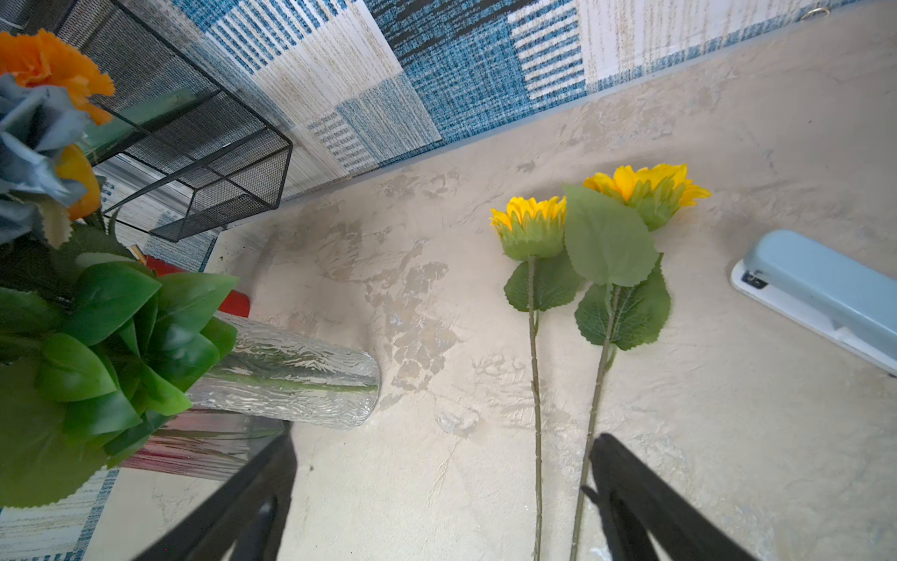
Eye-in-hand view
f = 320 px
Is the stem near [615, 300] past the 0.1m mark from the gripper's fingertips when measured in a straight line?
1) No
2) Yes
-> 2
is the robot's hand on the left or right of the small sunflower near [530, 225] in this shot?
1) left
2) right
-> 1
